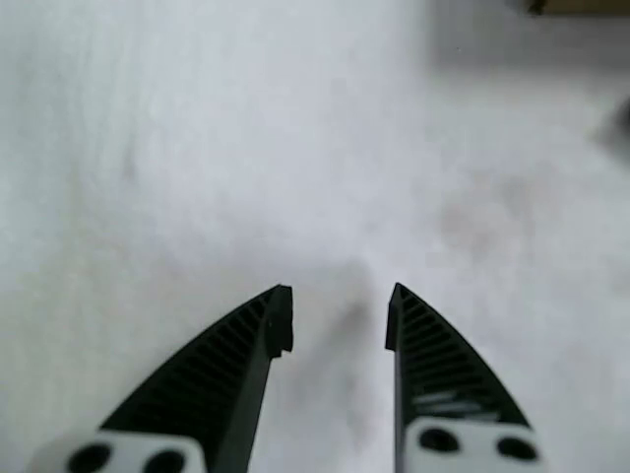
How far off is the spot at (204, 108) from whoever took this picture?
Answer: 14.1 cm
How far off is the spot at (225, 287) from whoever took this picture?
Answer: 13.6 cm
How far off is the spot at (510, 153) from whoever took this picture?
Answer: 13.5 cm
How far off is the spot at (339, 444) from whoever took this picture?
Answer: 13.1 cm
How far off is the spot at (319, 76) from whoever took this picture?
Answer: 14.0 cm
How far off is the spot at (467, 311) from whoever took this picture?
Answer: 13.2 cm
